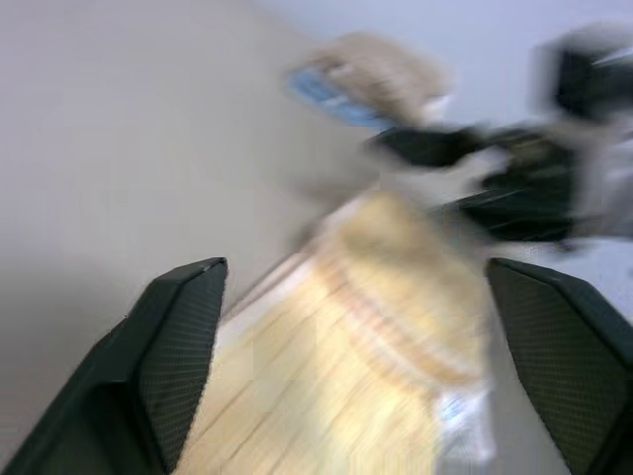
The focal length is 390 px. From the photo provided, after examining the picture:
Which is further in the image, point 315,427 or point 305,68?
point 305,68

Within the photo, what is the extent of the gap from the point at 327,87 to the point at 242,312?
27.7 cm

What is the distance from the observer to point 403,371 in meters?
0.22

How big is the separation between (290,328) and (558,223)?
15.2 centimetres

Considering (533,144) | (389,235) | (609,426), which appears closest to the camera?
(609,426)

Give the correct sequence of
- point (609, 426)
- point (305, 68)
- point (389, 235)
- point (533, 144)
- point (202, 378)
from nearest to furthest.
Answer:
point (609, 426)
point (202, 378)
point (533, 144)
point (389, 235)
point (305, 68)

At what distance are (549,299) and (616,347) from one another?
0.02 meters

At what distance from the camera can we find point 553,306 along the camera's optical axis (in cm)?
7.4

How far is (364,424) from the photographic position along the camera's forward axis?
18.6 centimetres

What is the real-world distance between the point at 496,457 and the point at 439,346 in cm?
6.7

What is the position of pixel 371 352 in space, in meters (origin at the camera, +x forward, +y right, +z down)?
(0.219, 0.031, 0.064)

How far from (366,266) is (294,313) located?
7.9cm

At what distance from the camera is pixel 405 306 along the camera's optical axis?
0.26 m

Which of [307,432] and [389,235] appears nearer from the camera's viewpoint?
[307,432]

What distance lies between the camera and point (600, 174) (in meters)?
0.20

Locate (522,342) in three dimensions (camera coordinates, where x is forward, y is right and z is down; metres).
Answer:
(0.086, 0.046, 0.023)

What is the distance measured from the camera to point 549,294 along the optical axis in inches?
2.99

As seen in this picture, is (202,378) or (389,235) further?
(389,235)

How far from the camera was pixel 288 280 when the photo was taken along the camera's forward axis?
222 mm

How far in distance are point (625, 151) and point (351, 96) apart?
235 mm

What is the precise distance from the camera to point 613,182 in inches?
8.36

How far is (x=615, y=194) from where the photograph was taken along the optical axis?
0.22 meters

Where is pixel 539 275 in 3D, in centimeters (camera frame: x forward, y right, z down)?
(8.1, 4.7, 0.8)
